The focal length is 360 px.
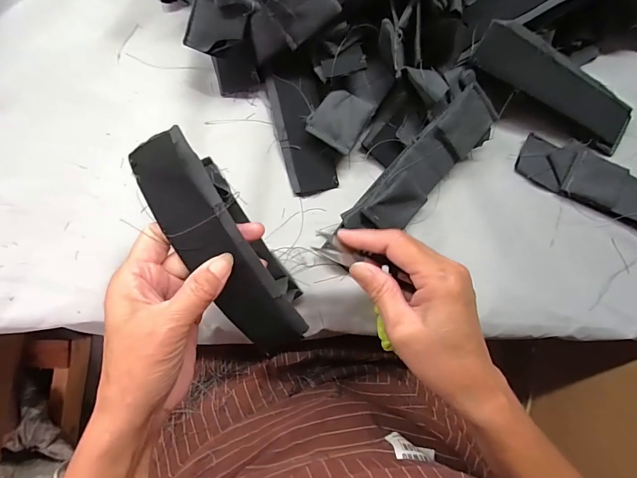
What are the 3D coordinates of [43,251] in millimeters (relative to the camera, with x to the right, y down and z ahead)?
(-240, 11, 315)

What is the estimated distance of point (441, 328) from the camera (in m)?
0.219

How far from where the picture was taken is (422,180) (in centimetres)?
33.4

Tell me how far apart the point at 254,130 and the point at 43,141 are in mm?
190

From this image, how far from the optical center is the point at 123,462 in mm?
214

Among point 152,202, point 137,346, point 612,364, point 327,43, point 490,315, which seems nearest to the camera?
point 137,346

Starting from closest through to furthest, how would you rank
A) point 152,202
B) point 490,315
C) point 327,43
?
point 152,202 → point 327,43 → point 490,315

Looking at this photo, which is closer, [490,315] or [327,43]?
[327,43]

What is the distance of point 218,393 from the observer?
353 millimetres

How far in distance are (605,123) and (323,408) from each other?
393mm

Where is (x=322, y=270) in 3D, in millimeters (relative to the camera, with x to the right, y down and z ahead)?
(4, 29, 337)

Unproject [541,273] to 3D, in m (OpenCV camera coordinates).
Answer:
(0.219, 0.033, 0.355)

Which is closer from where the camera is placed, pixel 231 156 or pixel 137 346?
pixel 137 346

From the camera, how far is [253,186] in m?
0.337

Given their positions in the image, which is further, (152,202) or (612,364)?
(612,364)

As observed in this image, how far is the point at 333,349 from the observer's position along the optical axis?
36.8 cm

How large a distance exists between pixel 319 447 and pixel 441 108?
1.034ft

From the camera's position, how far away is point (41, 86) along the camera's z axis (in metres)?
0.332

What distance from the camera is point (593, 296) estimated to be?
355 mm

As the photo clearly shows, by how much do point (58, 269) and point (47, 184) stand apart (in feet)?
0.261

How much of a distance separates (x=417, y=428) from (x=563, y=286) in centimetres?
19.9

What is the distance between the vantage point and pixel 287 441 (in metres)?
0.304

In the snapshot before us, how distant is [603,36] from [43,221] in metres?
0.578
